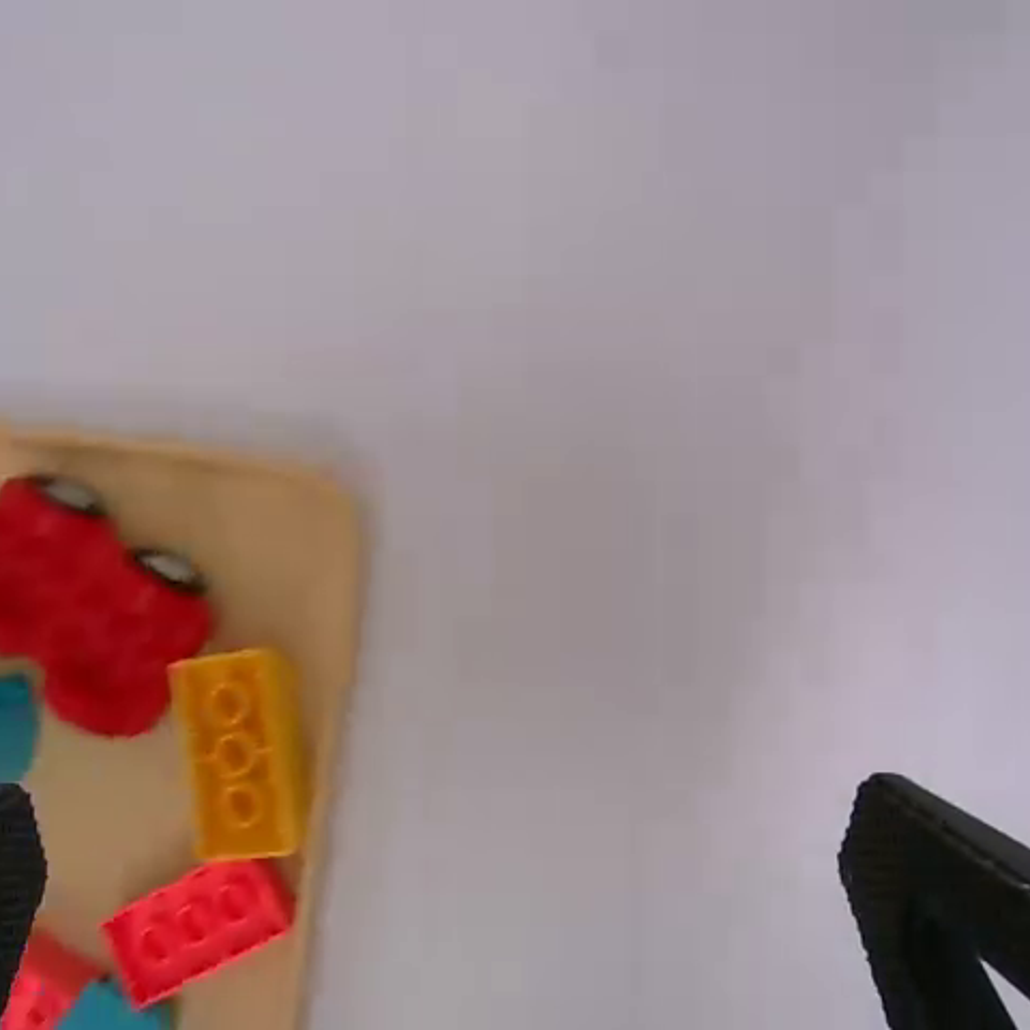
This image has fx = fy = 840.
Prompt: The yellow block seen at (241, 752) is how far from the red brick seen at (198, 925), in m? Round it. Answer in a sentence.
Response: A straight line from the red brick seen at (198, 925) to the yellow block seen at (241, 752) would be 0.06 meters long.

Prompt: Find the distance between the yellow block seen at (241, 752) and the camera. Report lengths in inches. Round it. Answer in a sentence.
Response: Seen from the camera, the yellow block seen at (241, 752) lies at a depth of 11 inches.

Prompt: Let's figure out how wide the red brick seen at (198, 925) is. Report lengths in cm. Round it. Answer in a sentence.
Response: The red brick seen at (198, 925) is roughly 3 centimeters across.

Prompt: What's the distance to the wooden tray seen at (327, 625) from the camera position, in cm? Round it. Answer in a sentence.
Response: Looking through the camera, the wooden tray seen at (327, 625) is about 28 centimeters away.

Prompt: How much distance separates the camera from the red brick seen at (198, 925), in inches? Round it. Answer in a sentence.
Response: Along the camera's viewing axis, the red brick seen at (198, 925) is 11 inches out.

